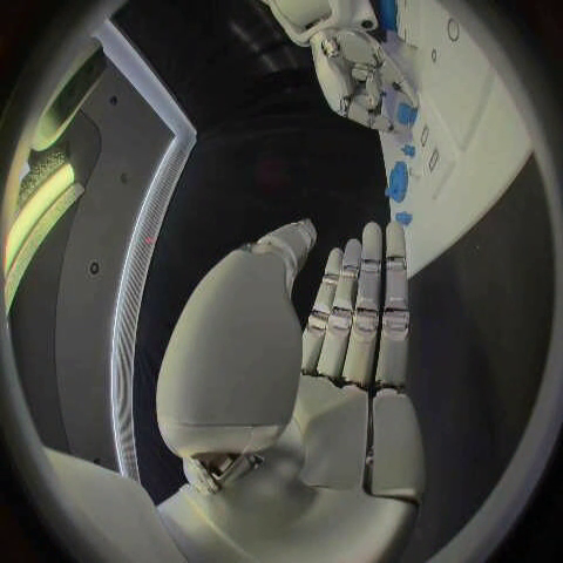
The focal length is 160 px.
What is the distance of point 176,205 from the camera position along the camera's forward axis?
1.102 m

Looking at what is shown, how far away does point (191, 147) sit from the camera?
132.2 centimetres

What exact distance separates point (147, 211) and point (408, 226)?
1.738 meters

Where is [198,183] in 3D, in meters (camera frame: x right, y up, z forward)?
(-0.658, 0.609, 1.046)

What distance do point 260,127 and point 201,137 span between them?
2.671 ft

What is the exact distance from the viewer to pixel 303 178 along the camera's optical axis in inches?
29.14

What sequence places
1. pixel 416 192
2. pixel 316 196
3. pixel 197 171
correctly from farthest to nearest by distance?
pixel 197 171, pixel 316 196, pixel 416 192

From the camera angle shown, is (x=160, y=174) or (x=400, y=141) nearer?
(x=400, y=141)

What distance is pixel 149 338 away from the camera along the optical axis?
90.3 centimetres

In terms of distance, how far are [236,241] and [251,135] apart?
70.4cm

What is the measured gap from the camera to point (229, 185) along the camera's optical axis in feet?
2.979

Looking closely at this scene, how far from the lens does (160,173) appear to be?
3.767ft

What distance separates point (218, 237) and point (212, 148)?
80.2cm

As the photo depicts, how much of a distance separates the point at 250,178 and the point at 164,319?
36.00 inches

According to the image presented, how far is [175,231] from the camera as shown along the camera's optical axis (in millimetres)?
1018

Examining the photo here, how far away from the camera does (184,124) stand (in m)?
1.280

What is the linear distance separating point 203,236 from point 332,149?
0.852 metres

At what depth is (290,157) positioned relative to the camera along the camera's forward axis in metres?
0.797

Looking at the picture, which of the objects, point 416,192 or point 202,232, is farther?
point 202,232

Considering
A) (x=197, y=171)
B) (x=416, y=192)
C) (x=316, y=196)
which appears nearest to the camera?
(x=416, y=192)

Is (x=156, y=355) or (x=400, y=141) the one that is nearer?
(x=400, y=141)

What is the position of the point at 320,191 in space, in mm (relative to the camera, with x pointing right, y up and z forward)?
(177, 339, 694)

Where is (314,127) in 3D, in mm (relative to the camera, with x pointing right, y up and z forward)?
(196, 762, 793)
